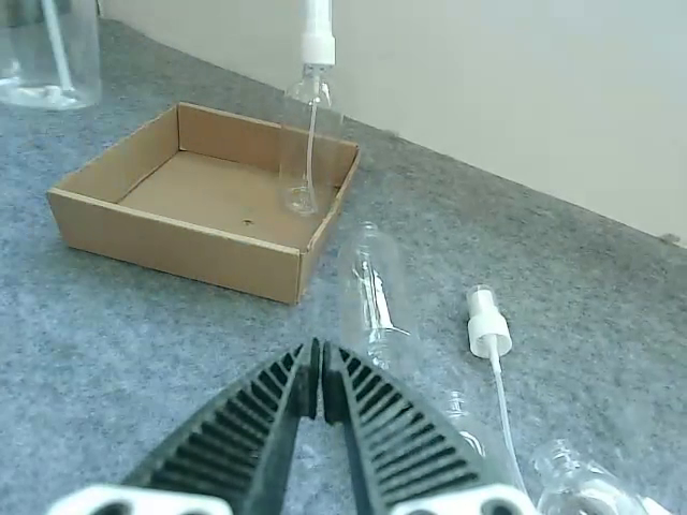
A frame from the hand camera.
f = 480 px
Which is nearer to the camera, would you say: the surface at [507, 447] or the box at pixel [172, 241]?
The surface at [507, 447] sits closer.
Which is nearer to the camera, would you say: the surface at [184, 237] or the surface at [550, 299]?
The surface at [184, 237] sits closer.
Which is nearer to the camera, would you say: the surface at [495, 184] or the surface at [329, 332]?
The surface at [329, 332] sits closer.
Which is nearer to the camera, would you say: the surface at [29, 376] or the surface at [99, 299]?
The surface at [29, 376] sits closer.
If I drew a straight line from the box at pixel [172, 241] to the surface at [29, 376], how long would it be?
Around 9.5 cm, point to point.
